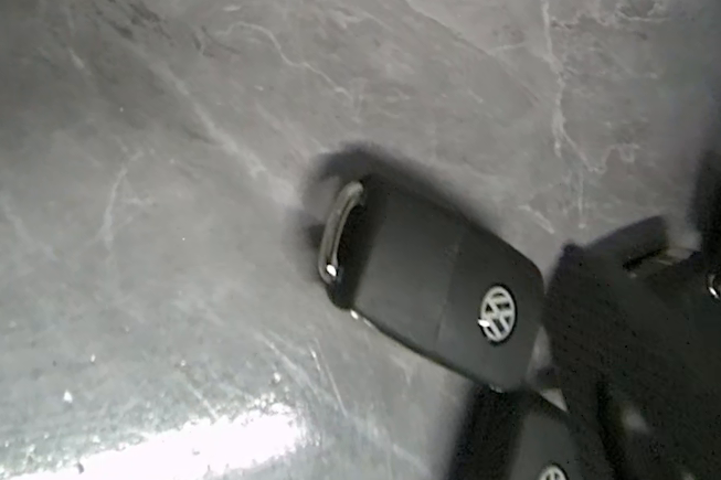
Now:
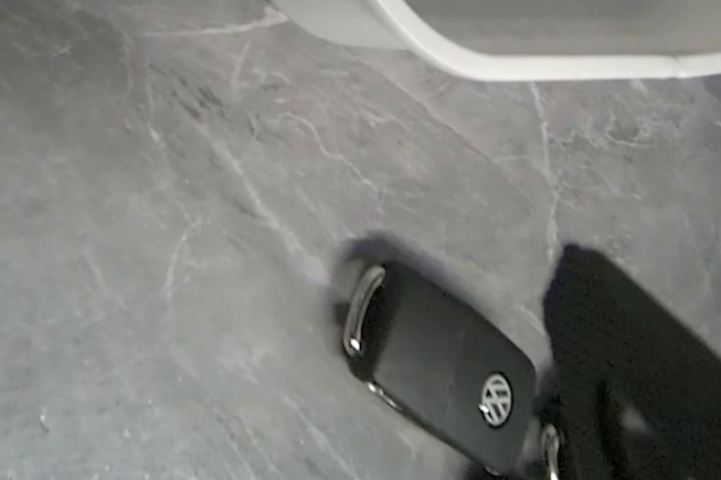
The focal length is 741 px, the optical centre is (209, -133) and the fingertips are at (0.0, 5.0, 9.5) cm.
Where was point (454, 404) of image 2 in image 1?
[449, 324]
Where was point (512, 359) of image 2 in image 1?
[515, 267]
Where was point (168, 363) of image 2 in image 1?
[113, 313]
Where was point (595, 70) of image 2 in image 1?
out of view
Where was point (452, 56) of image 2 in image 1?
out of view
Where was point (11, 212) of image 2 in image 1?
out of view
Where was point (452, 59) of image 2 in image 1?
out of view
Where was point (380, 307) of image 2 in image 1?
[358, 228]
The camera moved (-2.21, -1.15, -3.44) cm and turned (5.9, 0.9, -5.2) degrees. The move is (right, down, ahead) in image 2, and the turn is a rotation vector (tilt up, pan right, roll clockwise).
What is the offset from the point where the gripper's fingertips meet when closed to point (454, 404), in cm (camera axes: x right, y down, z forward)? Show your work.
Same point in image 1: (449, 324)
Lens distortion: small, but non-square pixels can throw off triangulation
Depth: about 20.5 cm
Right of the camera: about 6.8 cm
Down from the camera: about 14.0 cm
Offset = (right, down, depth) - fingertips = (6.8, 14.0, 20.5) - (0.0, 5.0, 9.5) = (6.8, 9.0, 11.0) cm
Would the fingertips close on that exact spot? no
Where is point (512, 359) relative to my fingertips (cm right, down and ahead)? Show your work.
Same point in image 1: (515, 267)
Lens distortion: small, but non-square pixels can throw off triangulation
Depth: about 21.8 cm
Right of the camera: about 9.0 cm
Down from the camera: about 13.6 cm
Offset = (right, down, depth) - fingertips = (9.0, 13.6, 21.8) - (0.0, 5.0, 9.5) = (9.0, 8.6, 12.3) cm
Would the fingertips close on that exact spot? no
